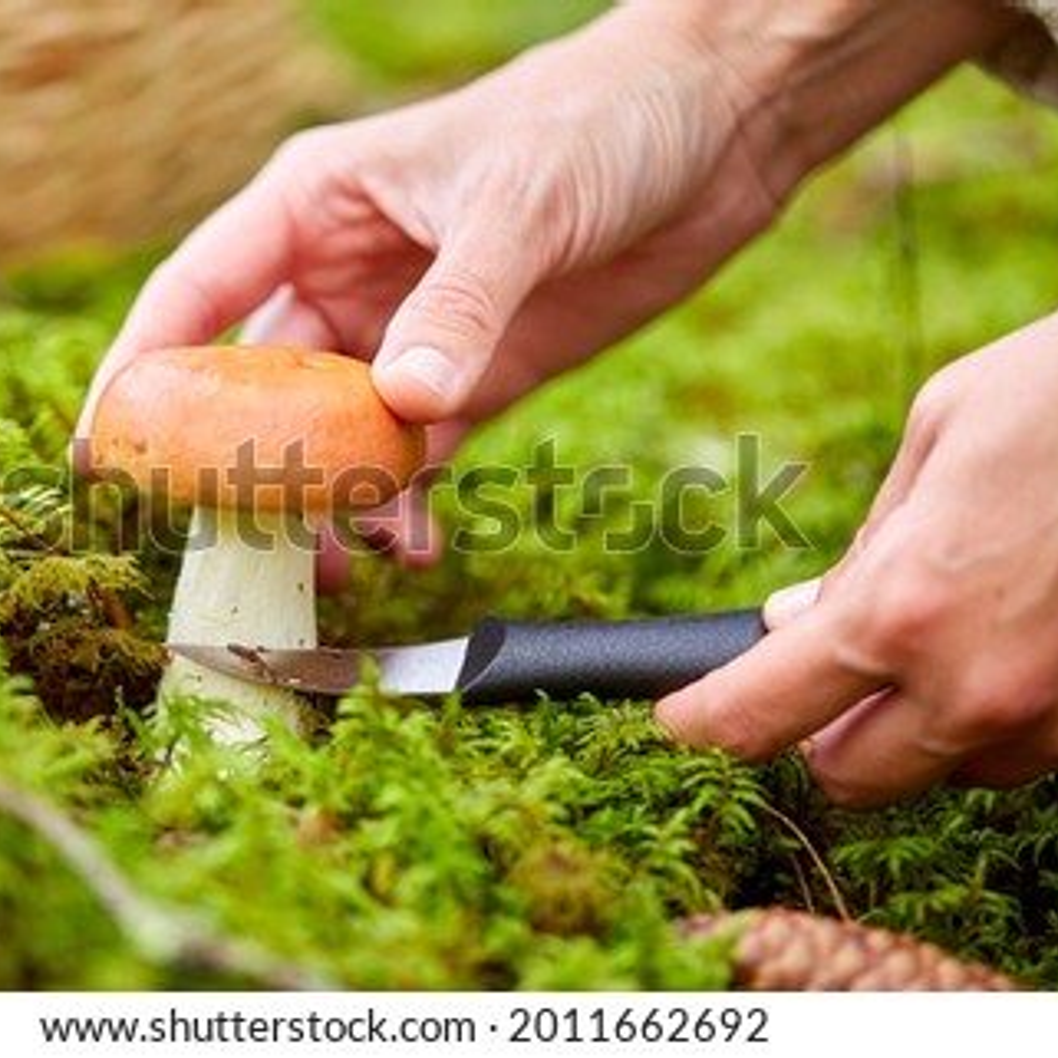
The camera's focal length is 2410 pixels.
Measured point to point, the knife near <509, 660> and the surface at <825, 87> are 0.245 meters apart.
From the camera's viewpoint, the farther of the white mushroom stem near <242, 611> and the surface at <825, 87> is the surface at <825, 87>.
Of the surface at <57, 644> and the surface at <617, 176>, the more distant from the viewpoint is the surface at <617, 176>.
